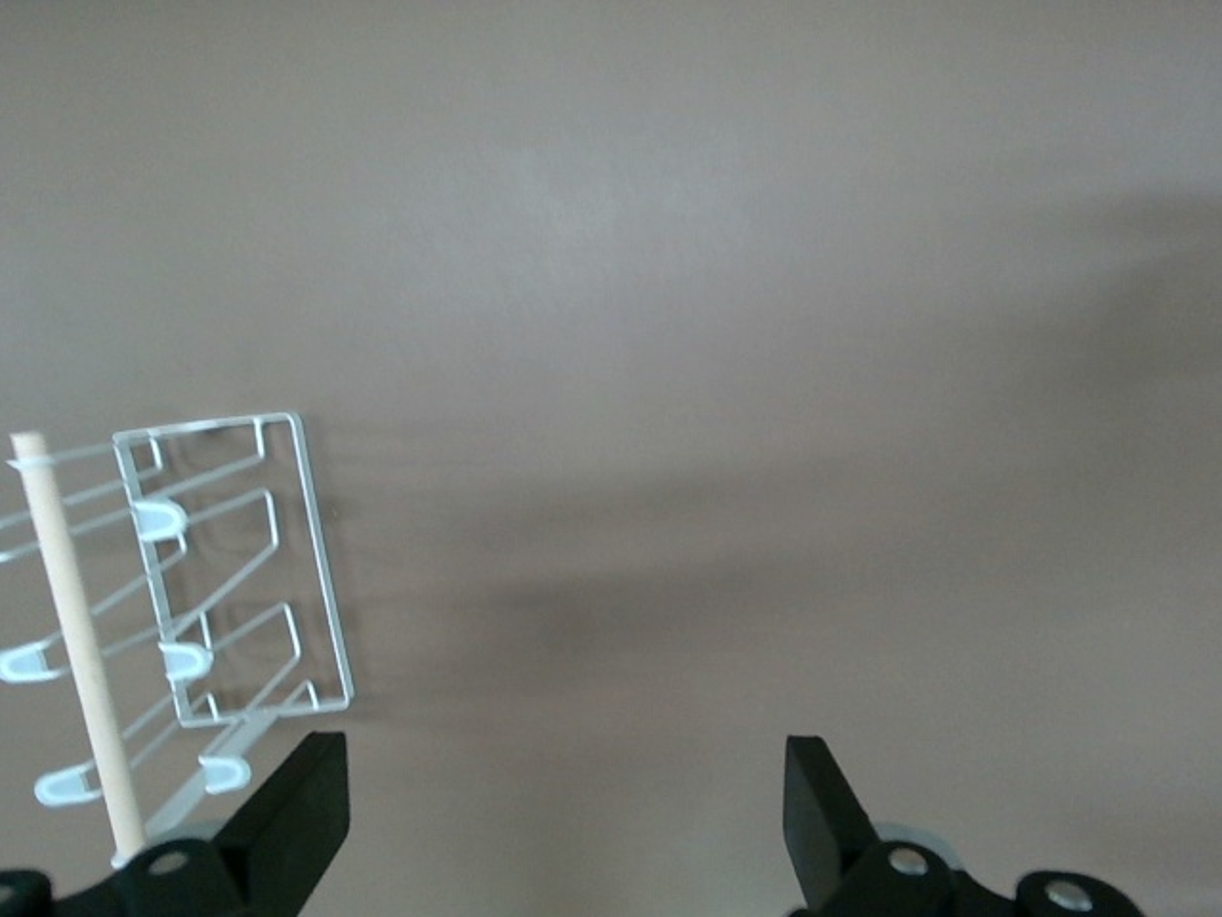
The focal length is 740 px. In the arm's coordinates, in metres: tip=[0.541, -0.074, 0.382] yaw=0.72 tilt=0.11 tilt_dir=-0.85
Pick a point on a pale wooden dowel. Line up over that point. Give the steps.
Pale wooden dowel: pixel (35, 469)
Where the gripper would land: (601, 448)
Gap right in the picture ≈ -0.272 m
Gap up in the picture ≈ 0.026 m, ignoring height (the point only appears below the landing spot because of the viewpoint)
Picture right, in the arm's axes = (cos(yaw), sin(yaw)) = (cos(0.72), sin(0.72)) = (0.752, 0.659)
Picture up, in the arm's axes = (-sin(yaw), cos(yaw)) = (-0.659, 0.752)
Move = gap right · picture right + gap up · picture up = -0.272 · (0.752, 0.659) + 0.026 · (-0.659, 0.752) = (-0.222, -0.160) m
Target = tip + move = (0.541, -0.074) + (-0.222, -0.160) = (0.319, -0.234) m
Length of the move = √((-0.222)² + (-0.160)²) = 0.274 m
Already lined up (within 0.02 m)? 0.274 ≥ 0.02, so no
